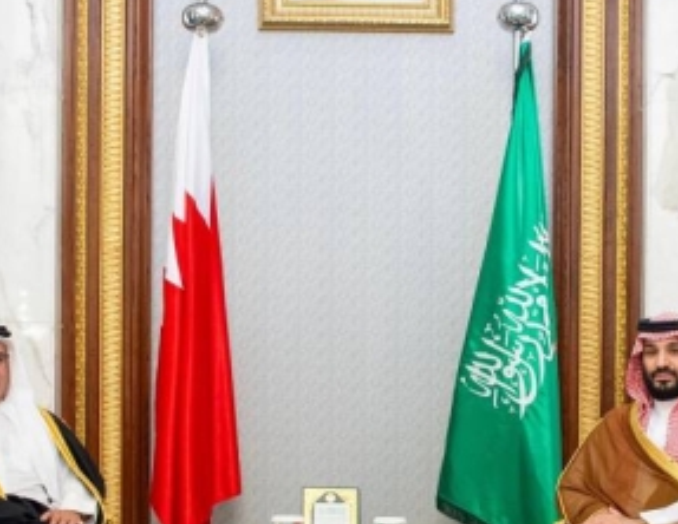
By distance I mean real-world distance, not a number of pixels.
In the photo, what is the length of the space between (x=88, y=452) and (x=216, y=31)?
173cm

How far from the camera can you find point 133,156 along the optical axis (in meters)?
7.11

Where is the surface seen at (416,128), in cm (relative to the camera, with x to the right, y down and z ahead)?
(31, -53, 719)

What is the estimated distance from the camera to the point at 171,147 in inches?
282

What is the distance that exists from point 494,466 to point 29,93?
234cm

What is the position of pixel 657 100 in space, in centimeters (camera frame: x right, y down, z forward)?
(125, -63, 702)

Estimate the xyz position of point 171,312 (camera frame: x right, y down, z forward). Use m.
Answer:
(-0.63, 0.19, 6.69)

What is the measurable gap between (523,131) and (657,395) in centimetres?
114

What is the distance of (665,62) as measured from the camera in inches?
277

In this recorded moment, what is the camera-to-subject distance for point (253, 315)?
23.5ft

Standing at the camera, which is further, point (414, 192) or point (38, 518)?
point (414, 192)

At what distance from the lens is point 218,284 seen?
6.74 m

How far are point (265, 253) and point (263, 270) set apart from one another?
67 mm

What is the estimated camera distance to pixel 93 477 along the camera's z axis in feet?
20.6

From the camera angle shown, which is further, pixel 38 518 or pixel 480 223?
pixel 480 223

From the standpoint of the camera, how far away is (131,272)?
23.3 ft

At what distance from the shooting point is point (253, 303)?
7.17 m

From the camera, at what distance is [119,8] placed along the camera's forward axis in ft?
23.4

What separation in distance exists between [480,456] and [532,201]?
0.97 meters

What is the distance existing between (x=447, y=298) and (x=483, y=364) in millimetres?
599
